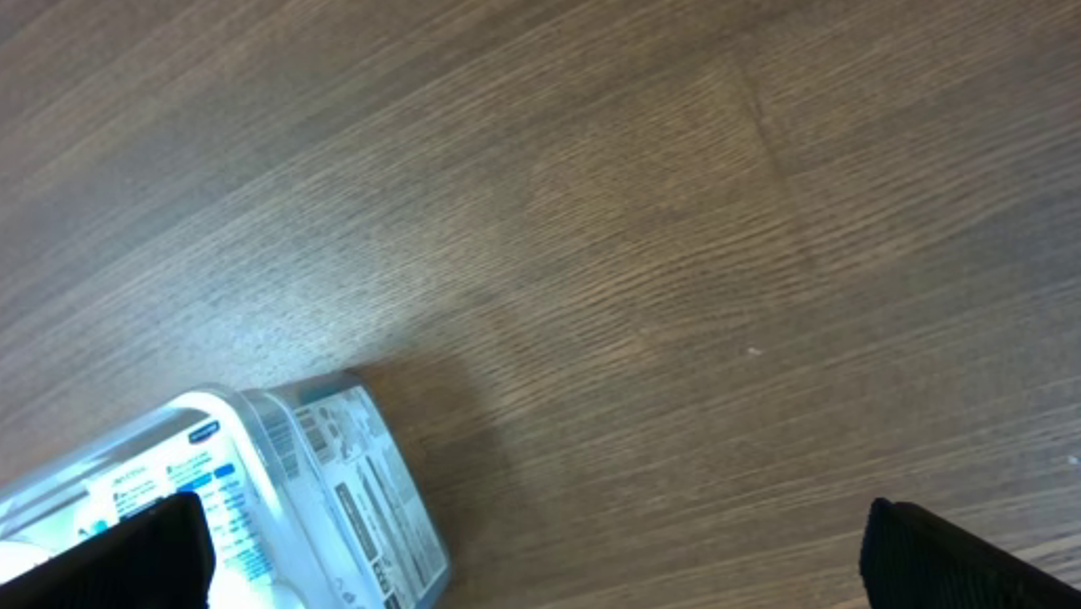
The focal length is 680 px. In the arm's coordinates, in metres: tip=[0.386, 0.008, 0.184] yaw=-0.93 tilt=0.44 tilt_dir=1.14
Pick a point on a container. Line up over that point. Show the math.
Container: at (330, 582)
Spot straight below the gripper: (659, 345)
Offset right in the image ≈ -0.104 m
Offset up in the image ≈ -0.076 m
Image right, in the arm's axes = (cos(yaw), sin(yaw)) = (cos(-0.93), sin(-0.93)) = (0.598, -0.802)
Image up, in the arm's axes = (-sin(yaw), cos(yaw)) = (0.802, 0.598)
Move = offset right × image right + offset up × image up = -0.104 × (0.598, -0.802) + (-0.076) × (0.802, 0.598) = (-0.123, 0.038) m
Target = tip + move = (0.386, 0.008) + (-0.123, 0.038) = (0.263, 0.046) m
Distance to move = √((-0.123)² + 0.038²) = 0.129 m
Lined up already (within 0.02 m)? 0.129 ≥ 0.02, so no
